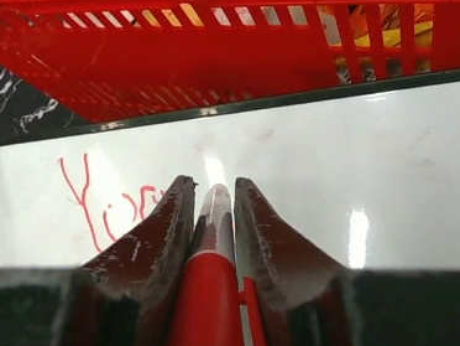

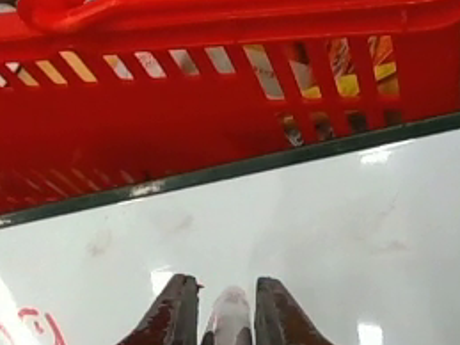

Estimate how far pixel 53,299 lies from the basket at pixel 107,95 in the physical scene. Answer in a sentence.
Measured point to point, the basket at pixel 107,95 and pixel 53,299 are 9.5 cm apart.
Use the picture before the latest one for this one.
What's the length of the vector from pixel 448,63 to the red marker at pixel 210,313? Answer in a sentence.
The real-world distance between pixel 448,63 and the red marker at pixel 210,313 is approximately 22.4 cm.
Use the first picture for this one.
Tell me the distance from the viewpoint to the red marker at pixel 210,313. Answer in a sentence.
Looking through the camera, the red marker at pixel 210,313 is about 7.9 cm away.
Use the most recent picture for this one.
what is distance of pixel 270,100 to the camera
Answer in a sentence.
The distance between the lens and pixel 270,100 is 28.8 cm.
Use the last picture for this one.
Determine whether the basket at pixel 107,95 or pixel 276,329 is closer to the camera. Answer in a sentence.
Comparing the basket at pixel 107,95 and pixel 276,329, the smaller distance from the camera belongs to pixel 276,329.
